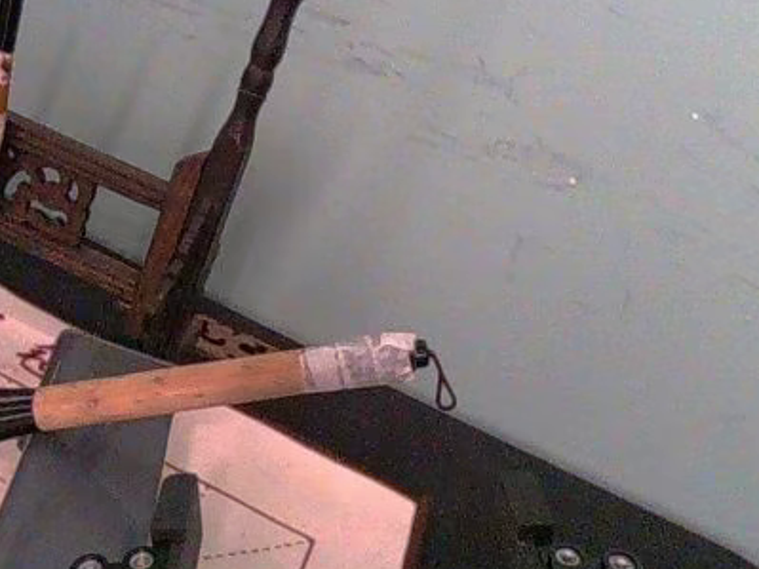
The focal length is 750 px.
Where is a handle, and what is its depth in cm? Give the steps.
Position in the image: (377, 358)
Opposite edges: (32, 409), (414, 354)
Span in the image = √((414 - 32)² + (409 - 354)²) = 386 px
Physical span ≈ 11.2 cm
Distance = focal length · physical span / span in the image = 750 · 11.2 / 386 = 21.8 cm
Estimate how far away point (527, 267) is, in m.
0.405
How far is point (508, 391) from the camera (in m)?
0.434
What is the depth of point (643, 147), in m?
0.367
